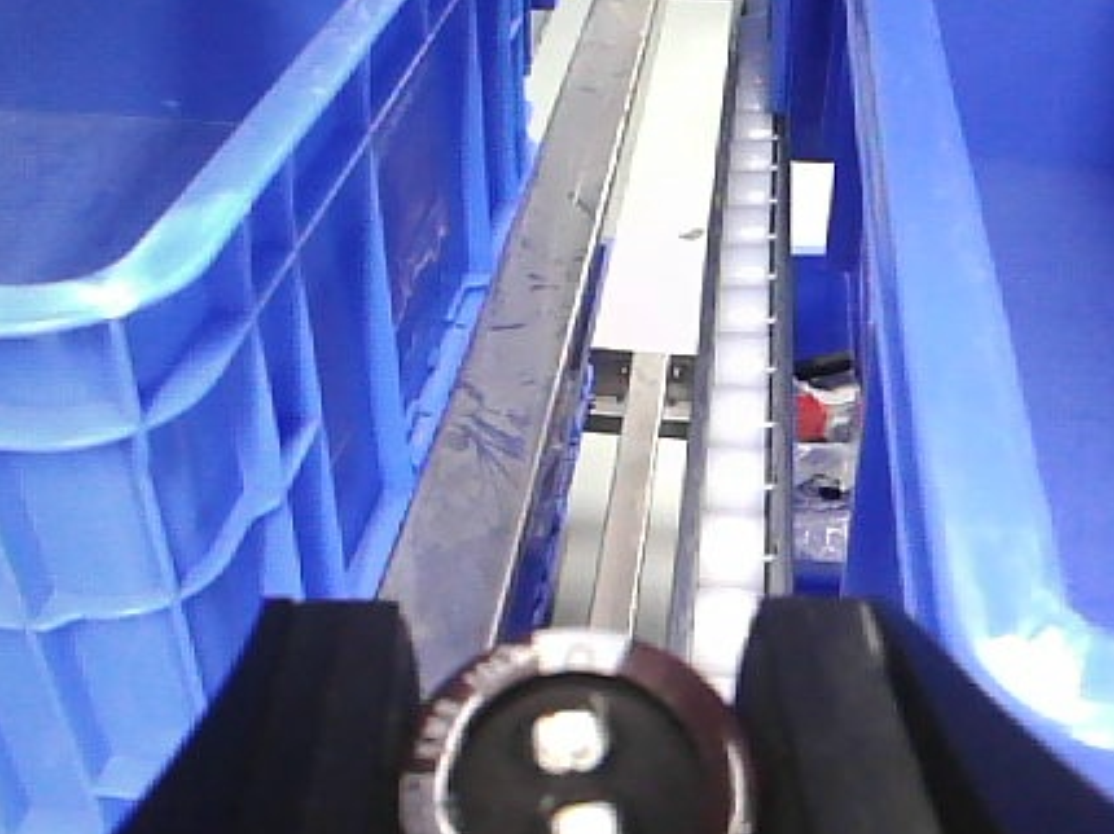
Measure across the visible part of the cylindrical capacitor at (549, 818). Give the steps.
Physical span ≈ 2.5 cm
Edges: (402, 818), (752, 818)
Span in the image = 752 − 402 = 350 px
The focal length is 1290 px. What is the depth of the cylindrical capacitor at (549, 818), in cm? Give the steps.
Depth = focal length × physical span ÷ span in the image = 1290 × 2.5 ÷ 350 = 9.2 cm
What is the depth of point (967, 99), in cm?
59.5
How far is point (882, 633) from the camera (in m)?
0.109
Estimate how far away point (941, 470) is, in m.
0.187
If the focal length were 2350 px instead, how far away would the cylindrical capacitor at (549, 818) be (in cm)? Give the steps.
Depth = focal length × physical span ÷ span in the image = 2350 × 2.5 ÷ 350 = 16.8 cm
